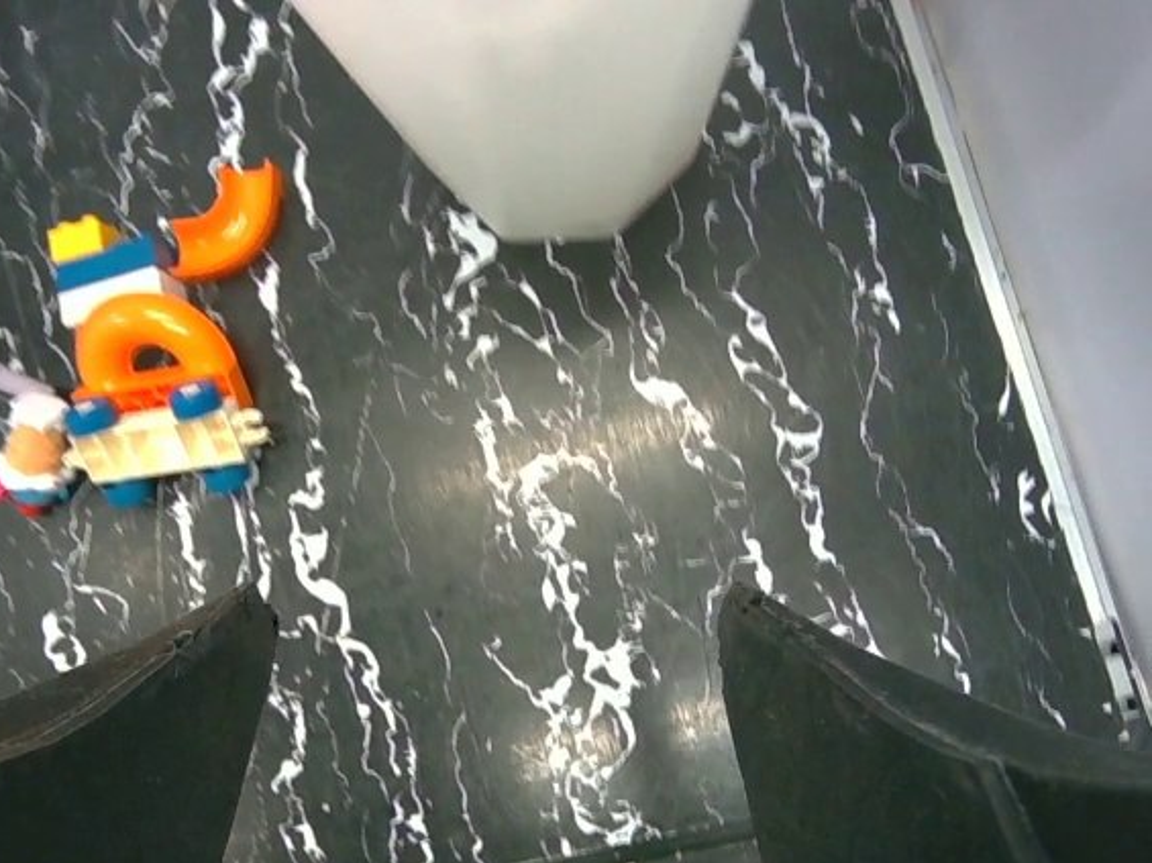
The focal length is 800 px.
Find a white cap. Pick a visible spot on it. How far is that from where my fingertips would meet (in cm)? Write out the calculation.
Where the fingertips would meet: at (492, 604), depth ≈ 14.9 cm
White cap: at (35, 409), depth ≈ 44.7 cm
Forward = object depth - fingertip depth = 44.7 - 14.9 = 29.8 cm
Right of the fingertips ≈ -26.0 cm
Down from the fingertips ≈ -7.0 cm
Straight-line distance = √(forward² + right² + down²) = √(29.8² + (-26.0)² + (-7.0)²) = 40.2 cm
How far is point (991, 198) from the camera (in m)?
0.422
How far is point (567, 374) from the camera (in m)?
0.452
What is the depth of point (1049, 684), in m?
0.406
